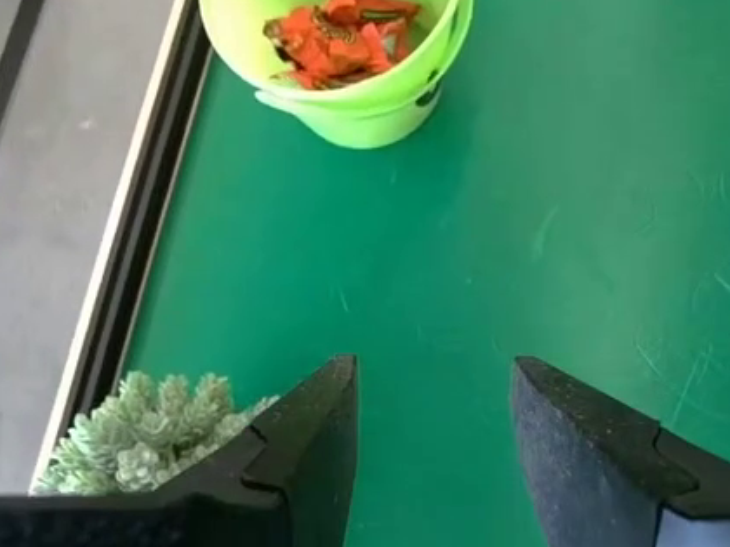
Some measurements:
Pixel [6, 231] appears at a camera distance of 146.4 cm.
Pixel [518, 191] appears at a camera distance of 37.8 cm.
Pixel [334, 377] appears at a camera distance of 9.4 cm.
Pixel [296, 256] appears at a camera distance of 40.2 cm.
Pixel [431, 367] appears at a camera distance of 37.0 cm.
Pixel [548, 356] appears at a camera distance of 35.7 cm.
